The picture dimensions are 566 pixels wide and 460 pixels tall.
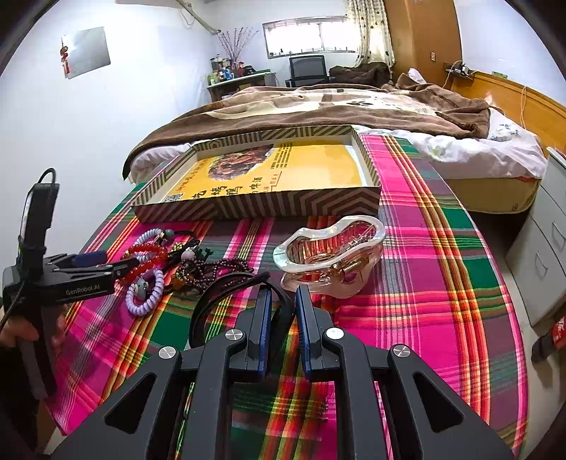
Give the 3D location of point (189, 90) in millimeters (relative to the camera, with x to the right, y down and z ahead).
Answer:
(-974, -1561, 1765)

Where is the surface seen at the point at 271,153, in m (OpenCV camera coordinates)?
(-0.019, -0.153, 0.375)

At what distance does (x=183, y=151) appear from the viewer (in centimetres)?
67.1

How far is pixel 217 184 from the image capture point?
31.5 cm

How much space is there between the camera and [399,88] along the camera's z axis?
1.379 m

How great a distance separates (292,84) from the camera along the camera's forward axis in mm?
2138

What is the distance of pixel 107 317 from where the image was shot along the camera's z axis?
164 millimetres

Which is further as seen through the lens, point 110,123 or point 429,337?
point 110,123

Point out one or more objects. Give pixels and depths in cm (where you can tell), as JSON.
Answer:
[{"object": "lilac spiral tie", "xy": [145, 297]}, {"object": "brown blanket", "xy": [318, 102], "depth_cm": 93.7}, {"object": "red bracelet", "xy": [149, 263]}, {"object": "black hairband", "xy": [226, 288], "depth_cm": 12.6}, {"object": "striped cardboard box lid", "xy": [265, 208], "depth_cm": 22.9}]

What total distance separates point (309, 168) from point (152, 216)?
235 mm

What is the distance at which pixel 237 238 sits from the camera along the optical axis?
0.734 ft

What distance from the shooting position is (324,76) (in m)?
2.053

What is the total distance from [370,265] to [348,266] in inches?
0.83

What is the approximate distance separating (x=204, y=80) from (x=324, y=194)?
8.878 ft

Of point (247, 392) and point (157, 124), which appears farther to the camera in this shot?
point (157, 124)

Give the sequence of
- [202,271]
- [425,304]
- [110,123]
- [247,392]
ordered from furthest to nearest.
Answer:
1. [110,123]
2. [202,271]
3. [425,304]
4. [247,392]

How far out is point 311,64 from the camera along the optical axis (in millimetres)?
1987

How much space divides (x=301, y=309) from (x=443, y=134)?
836 millimetres
